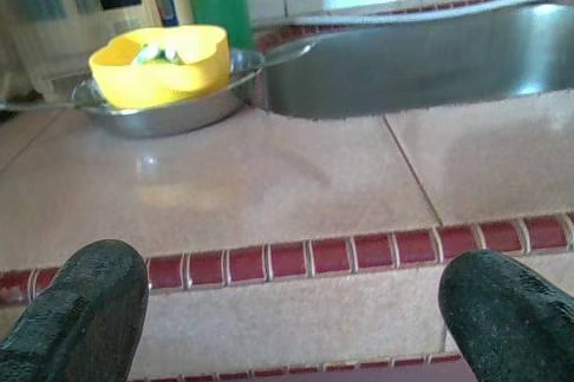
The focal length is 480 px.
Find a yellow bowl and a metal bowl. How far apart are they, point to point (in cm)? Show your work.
Yellow bowl: pixel (131, 86), depth: about 33.4 cm
Metal bowl: pixel (178, 117), depth: about 34.8 cm
Offset in the image plane: about 3.6 cm
Depth offset = 34.8 - 33.4 = 1.4 cm
Straight-line distance = sqrt(offset in the image plane^2 + depth offset^2) = sqrt(3.6^2 + 1.4^2) = 3.9 cm
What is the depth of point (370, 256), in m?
0.221
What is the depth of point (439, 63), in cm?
62.2
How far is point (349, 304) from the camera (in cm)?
22.9
